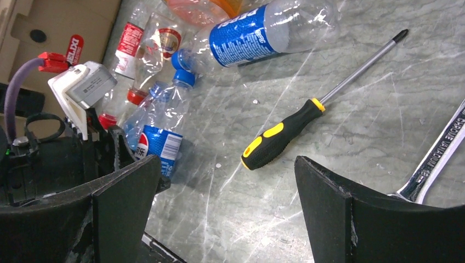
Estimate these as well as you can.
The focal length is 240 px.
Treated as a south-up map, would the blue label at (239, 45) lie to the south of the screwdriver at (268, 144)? yes
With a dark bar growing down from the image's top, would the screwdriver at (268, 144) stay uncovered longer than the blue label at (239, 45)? yes
